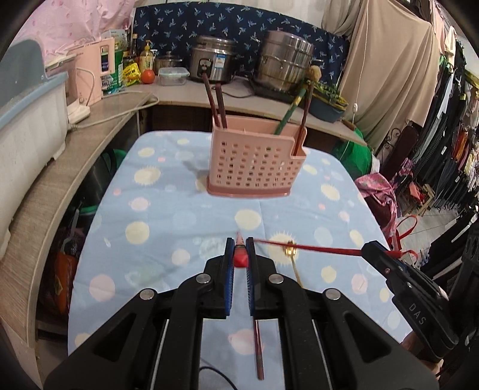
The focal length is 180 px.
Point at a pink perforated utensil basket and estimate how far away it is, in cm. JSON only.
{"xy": [251, 161], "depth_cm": 32.0}
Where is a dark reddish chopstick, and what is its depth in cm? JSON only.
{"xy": [218, 90], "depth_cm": 20.8}
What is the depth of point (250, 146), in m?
0.296
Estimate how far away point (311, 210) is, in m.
0.392
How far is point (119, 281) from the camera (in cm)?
21.3
